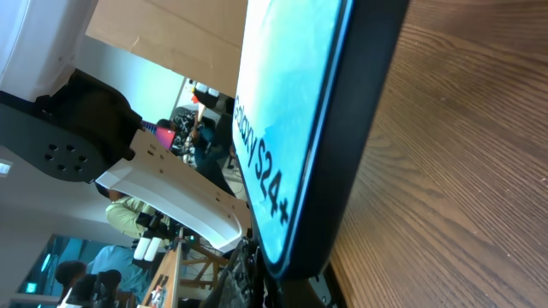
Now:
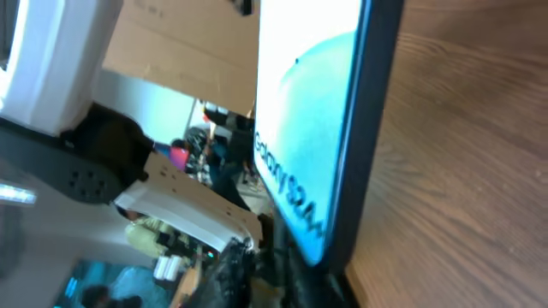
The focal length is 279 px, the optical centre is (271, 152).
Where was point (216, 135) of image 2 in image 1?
[204, 117]
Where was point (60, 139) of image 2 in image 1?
[36, 105]
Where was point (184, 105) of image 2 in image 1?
[173, 84]
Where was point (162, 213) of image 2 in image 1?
[146, 195]
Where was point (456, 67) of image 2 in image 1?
[464, 63]
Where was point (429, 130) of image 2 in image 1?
[430, 127]
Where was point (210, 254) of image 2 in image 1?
[191, 237]
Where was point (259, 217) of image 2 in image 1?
[247, 205]
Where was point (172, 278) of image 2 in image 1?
[151, 259]
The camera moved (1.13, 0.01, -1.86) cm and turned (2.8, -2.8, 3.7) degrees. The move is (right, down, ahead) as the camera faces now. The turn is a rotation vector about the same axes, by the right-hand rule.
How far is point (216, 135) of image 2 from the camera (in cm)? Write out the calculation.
Same point in image 1: (204, 117)
Lens distortion: small
Without the rotation = (204, 117) rotated by (-2.8, 2.8, -3.7) degrees = (217, 135)
Disparity in x = 217 - 216 = 1 px, too small to triangulate
Depth by eye ≈ 295.7 cm
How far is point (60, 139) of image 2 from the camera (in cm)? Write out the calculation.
Same point in image 1: (36, 105)
Lens distortion: small
Without the rotation = (36, 105) rotated by (-2.8, 2.8, -3.7) degrees = (58, 135)
Disparity in y = 135 - 139 = -4 px, too small to triangulate
Depth by eye ≈ 25.9 cm
